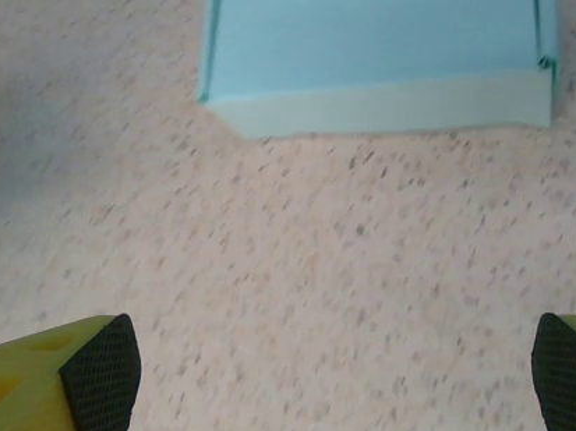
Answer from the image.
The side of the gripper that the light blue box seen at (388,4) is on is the right.
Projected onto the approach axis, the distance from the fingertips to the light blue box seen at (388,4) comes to 6.3 in.
